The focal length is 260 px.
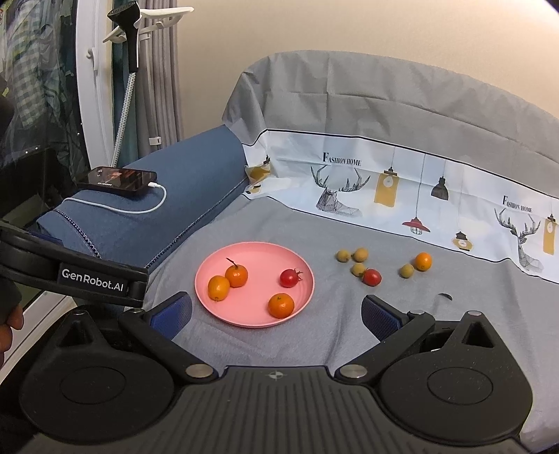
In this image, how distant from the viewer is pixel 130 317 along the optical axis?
3.18 inches

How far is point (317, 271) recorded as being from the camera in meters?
0.490

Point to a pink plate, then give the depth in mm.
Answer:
(252, 250), 506 mm

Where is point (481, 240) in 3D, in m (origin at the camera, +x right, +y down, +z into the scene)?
(0.558, 0.017, 0.553)

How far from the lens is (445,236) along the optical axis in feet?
1.898

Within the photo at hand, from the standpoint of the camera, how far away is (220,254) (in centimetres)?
48.0

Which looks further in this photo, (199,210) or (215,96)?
(215,96)

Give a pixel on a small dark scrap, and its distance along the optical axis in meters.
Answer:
(445, 295), 0.422 meters

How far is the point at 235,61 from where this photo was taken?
85.9cm

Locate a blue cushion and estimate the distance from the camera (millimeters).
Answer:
(175, 196), 472 millimeters

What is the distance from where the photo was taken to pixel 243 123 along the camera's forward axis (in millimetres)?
757

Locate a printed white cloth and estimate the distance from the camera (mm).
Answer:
(419, 196), 677 mm

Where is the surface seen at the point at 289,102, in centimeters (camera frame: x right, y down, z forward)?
(3.5, -39.0, 71.0)

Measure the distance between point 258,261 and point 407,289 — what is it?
0.954ft

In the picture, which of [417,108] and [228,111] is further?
[228,111]

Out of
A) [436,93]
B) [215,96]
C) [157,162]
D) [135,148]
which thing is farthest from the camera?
[215,96]

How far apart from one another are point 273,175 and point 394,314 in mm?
737

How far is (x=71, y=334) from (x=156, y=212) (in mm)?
390

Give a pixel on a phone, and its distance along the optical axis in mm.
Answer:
(117, 179), 400 mm

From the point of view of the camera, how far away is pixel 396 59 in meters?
0.586

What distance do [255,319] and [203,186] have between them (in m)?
0.322

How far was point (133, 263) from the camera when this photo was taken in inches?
15.02
